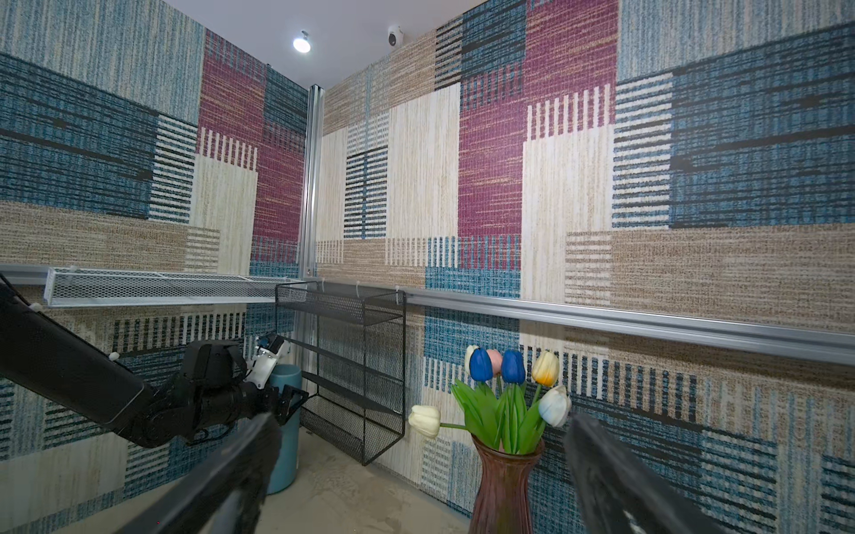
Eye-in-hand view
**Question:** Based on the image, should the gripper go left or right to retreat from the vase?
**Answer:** left

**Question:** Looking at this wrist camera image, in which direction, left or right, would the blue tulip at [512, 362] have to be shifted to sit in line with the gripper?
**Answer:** left

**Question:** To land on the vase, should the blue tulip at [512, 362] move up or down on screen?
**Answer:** down

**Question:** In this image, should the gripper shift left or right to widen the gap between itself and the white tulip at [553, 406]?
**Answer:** left

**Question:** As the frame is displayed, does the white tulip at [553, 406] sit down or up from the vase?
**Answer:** up

